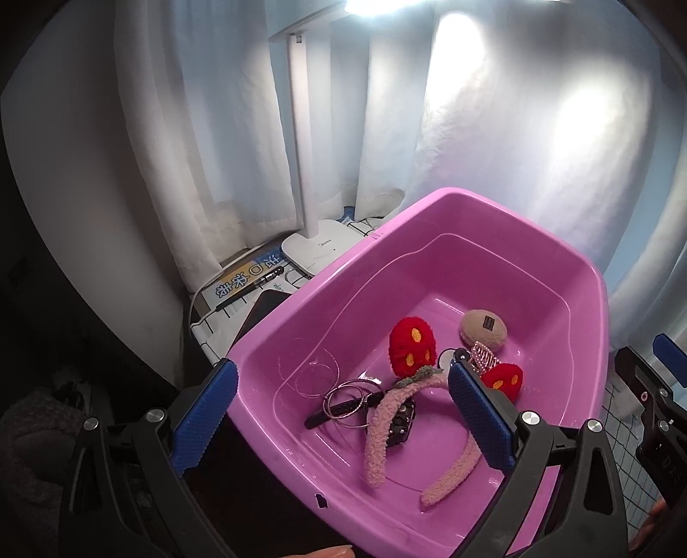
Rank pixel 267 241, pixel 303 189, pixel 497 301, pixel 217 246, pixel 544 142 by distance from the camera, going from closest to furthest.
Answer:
pixel 544 142
pixel 497 301
pixel 303 189
pixel 217 246
pixel 267 241

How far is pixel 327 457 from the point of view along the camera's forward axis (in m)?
0.261

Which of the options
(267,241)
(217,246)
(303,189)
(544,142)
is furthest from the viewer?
(267,241)

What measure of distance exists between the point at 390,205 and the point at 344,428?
43.9 cm

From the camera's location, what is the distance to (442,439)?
0.271 m

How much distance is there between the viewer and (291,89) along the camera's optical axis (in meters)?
0.295

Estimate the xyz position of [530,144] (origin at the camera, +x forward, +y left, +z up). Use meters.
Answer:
(0.260, -0.263, 0.201)

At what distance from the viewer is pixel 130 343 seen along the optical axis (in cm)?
41.5

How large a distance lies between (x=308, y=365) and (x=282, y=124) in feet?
1.154

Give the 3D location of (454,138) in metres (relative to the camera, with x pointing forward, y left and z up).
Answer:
(0.265, -0.135, 0.181)

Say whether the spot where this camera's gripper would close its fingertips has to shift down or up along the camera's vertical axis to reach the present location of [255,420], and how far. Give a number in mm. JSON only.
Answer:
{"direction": "down", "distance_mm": 40}

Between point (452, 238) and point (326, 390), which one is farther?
point (452, 238)

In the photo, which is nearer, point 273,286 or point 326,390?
point 326,390

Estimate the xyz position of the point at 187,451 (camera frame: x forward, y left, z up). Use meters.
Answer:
(0.060, 0.049, -0.052)

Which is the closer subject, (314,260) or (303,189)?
(303,189)

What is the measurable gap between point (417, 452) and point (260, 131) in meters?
0.489

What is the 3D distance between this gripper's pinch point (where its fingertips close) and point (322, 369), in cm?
13.9

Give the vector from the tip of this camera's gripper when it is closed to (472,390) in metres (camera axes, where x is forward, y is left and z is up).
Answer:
(-0.046, -0.048, -0.004)

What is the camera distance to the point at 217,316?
0.412m

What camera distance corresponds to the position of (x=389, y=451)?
26.6cm

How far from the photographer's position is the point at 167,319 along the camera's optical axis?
478 mm

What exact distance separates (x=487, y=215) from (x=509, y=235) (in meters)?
0.038

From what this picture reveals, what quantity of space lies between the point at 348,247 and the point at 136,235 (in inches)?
15.66

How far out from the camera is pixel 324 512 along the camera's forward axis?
0.313 ft

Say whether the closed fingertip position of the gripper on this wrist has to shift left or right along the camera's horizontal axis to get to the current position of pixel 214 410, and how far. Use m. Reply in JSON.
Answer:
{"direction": "left", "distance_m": 0.048}

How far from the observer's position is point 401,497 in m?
0.226

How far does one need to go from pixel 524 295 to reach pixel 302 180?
38.9cm
